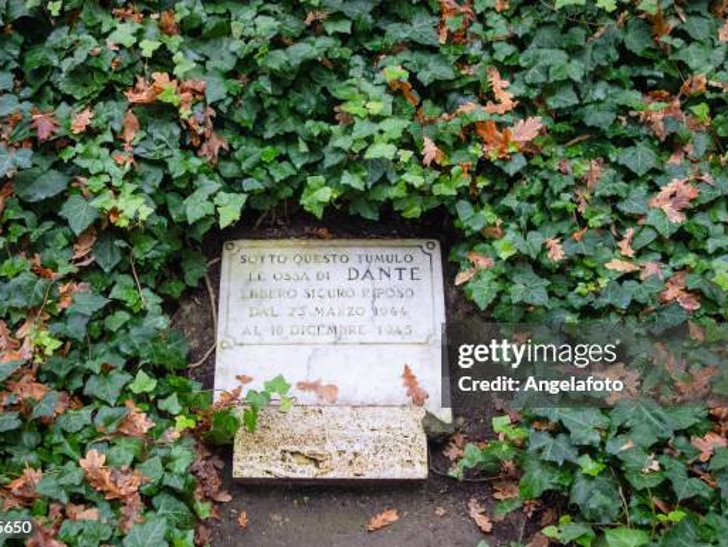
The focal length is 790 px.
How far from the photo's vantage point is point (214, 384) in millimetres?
3333

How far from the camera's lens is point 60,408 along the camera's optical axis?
3.00 meters

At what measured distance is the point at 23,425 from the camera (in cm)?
294

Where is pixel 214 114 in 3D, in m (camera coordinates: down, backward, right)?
(-0.68, -3.41, -0.64)

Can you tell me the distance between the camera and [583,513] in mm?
2858

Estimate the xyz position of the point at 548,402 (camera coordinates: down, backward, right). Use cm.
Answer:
(51, -312, 73)

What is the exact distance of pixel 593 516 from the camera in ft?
9.35

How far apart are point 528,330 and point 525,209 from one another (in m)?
0.51

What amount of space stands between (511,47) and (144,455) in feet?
7.53

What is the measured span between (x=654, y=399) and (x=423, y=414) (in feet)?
2.98

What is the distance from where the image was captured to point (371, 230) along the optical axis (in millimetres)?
3604

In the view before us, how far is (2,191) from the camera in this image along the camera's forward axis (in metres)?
3.32

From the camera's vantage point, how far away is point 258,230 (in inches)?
142

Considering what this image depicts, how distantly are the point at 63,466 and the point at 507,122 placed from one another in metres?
2.26

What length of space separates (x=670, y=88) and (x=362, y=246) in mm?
1560

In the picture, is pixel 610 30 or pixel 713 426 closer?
pixel 713 426

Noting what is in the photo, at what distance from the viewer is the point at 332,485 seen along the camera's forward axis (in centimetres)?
320

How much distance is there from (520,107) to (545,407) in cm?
132

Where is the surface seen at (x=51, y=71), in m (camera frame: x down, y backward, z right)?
(-0.88, -3.44, -1.36)
